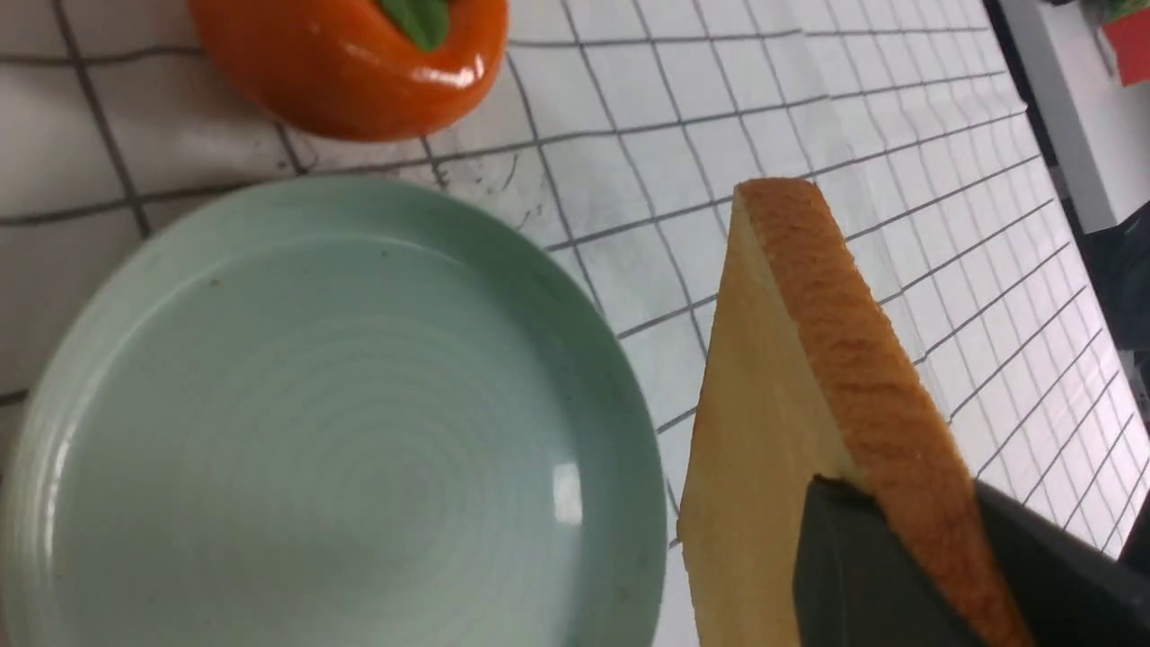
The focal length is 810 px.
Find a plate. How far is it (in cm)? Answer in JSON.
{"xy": [314, 431], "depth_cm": 22.2}
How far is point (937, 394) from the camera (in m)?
0.496
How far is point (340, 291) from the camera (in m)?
0.239
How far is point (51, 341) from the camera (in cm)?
18.8
